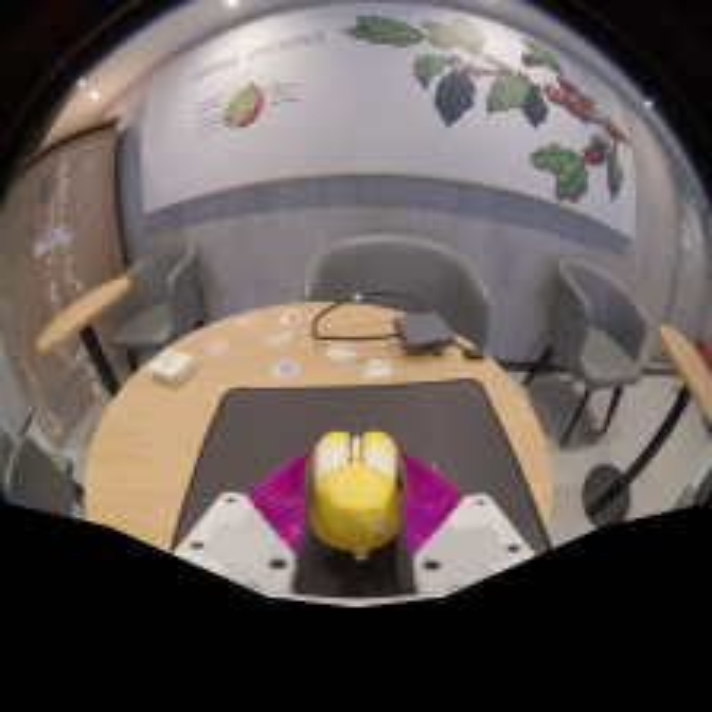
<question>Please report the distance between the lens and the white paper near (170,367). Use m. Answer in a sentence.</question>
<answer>The camera is separated from the white paper near (170,367) by 0.318 meters.</answer>
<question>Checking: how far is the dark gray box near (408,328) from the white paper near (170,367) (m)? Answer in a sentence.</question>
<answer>As the crow flies, the dark gray box near (408,328) to the white paper near (170,367) is 0.328 meters.</answer>
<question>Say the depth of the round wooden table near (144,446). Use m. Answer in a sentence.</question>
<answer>The distance between the lens and the round wooden table near (144,446) is 0.229 meters.</answer>
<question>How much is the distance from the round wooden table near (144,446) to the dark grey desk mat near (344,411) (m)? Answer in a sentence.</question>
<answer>The estimated distance from the dark grey desk mat near (344,411) to the round wooden table near (144,446) is 0.236 meters.</answer>
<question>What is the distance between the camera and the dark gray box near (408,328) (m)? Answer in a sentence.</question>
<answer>In camera coordinates, the dark gray box near (408,328) has a depth of 0.356 meters.</answer>
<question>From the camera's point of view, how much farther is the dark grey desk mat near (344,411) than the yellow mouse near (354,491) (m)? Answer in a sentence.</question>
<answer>The dark grey desk mat near (344,411) is farther from the camera than the yellow mouse near (354,491) by 0.161 meters.</answer>
